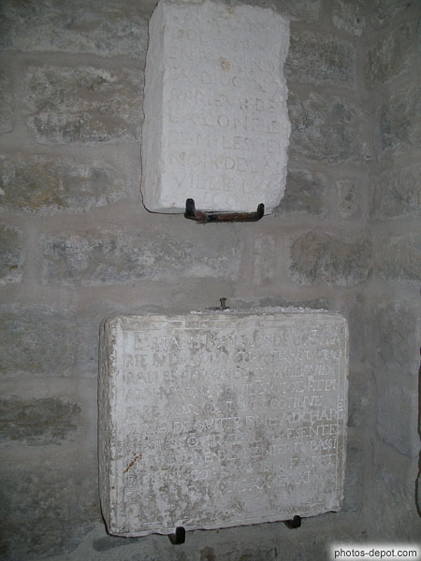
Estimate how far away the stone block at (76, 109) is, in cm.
178.2
